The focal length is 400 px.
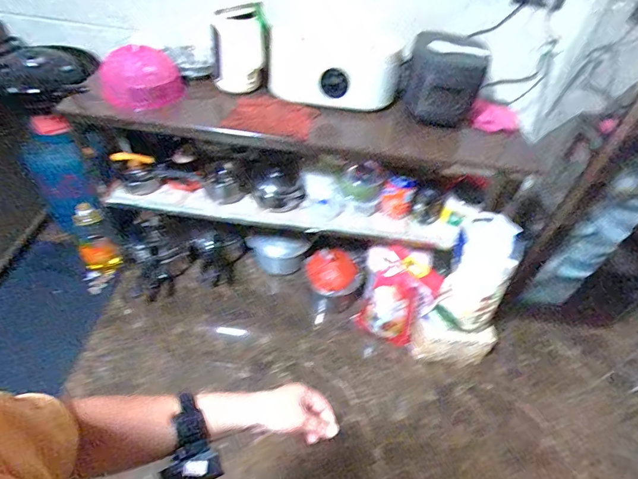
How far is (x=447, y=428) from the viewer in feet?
4.878

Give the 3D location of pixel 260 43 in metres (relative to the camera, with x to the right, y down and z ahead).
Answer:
(-0.190, -0.637, 1.309)

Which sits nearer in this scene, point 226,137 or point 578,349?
point 226,137

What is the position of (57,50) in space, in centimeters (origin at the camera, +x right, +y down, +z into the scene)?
(-98.9, -71.5, 152.8)

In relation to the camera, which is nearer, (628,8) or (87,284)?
(628,8)

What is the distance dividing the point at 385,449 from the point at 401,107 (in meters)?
1.188

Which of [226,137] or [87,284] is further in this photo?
[87,284]

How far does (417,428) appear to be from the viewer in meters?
1.476

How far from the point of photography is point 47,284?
171.1 cm

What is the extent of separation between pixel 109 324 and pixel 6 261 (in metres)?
0.620

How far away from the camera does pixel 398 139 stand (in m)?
1.395

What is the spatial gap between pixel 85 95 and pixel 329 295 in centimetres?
109.2

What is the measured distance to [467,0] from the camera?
1411 millimetres

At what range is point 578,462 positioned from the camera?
1461mm

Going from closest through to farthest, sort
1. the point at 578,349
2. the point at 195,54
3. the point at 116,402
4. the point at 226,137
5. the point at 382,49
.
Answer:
the point at 116,402, the point at 226,137, the point at 195,54, the point at 382,49, the point at 578,349

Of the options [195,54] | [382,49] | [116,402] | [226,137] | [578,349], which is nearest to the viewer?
[116,402]

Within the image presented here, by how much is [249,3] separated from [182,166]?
24.04 inches

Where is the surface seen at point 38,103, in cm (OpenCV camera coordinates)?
(-92.4, -44.8, 133.0)

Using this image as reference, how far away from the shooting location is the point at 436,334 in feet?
5.121

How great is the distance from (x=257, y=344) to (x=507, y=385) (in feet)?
3.374

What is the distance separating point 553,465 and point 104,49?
229.8 centimetres

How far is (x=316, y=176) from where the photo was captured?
1482 millimetres

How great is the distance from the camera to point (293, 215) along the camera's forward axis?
156.9 centimetres
